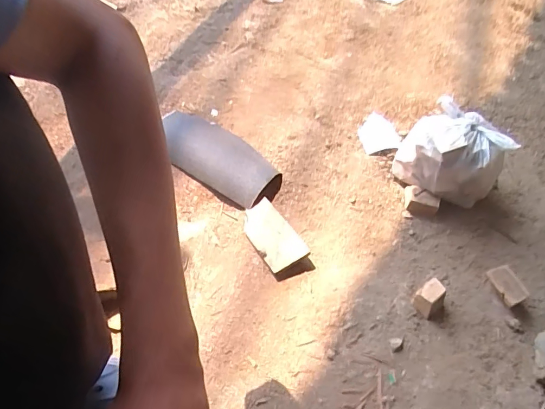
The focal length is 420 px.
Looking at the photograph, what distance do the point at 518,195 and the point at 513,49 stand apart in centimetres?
43.0

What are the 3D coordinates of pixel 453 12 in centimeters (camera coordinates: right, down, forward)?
(44.6, -47.2, 102.7)

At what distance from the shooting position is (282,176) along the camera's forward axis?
2.361 ft

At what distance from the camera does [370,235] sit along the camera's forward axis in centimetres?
67.7

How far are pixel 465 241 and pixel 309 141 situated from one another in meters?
0.313

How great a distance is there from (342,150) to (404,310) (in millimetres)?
304

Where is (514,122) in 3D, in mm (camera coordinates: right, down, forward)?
(490, -166, 852)

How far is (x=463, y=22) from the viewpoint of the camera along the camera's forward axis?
1017 millimetres

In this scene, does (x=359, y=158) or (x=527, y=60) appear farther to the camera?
(x=527, y=60)

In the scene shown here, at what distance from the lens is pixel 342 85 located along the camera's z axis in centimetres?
86.7

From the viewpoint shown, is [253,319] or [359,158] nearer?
[253,319]

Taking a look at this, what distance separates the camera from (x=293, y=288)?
2.013 ft

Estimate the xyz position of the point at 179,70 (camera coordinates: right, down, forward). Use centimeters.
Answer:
(-19.5, -28.0, 86.8)

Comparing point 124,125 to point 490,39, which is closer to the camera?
point 124,125

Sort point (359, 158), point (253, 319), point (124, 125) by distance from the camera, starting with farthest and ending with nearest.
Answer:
point (359, 158) > point (253, 319) > point (124, 125)

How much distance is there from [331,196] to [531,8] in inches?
31.41

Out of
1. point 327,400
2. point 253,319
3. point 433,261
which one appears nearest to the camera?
point 327,400

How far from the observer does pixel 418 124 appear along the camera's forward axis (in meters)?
0.736

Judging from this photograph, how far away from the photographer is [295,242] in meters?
0.636

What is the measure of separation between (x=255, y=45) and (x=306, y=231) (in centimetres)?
45.4

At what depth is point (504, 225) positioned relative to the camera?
2.264 feet

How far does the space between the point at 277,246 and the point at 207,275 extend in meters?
0.112

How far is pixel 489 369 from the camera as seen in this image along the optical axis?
0.568 m
